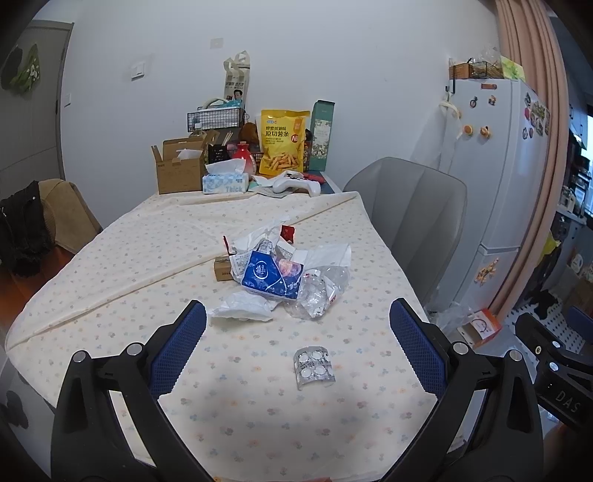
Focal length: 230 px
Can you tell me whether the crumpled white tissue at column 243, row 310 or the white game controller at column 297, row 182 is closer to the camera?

the crumpled white tissue

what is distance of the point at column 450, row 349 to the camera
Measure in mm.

62 millimetres

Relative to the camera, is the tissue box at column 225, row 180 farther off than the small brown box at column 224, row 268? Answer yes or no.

yes

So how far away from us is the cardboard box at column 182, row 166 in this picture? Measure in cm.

66 centimetres

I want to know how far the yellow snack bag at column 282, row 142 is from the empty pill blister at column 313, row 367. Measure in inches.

34 inches

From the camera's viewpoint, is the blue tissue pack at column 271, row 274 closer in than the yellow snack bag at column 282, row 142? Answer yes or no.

yes

